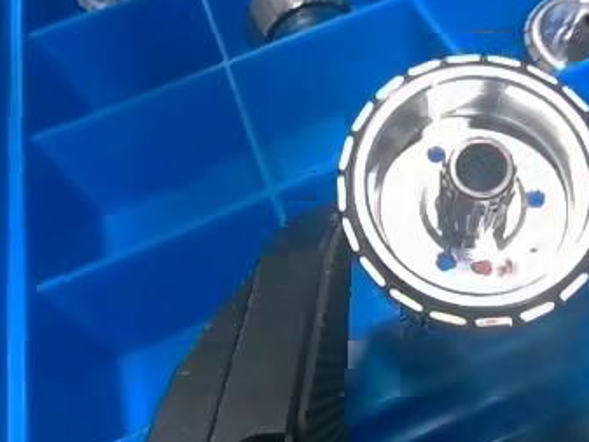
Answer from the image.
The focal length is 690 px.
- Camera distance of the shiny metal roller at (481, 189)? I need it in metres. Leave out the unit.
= 0.086
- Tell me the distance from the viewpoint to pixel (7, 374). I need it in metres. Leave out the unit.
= 0.129
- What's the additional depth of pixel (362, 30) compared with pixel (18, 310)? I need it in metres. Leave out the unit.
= 0.047
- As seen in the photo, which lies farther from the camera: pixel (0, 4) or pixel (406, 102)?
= pixel (0, 4)
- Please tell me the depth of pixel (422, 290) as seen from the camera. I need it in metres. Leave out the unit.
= 0.086
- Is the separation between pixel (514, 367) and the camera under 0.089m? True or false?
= False
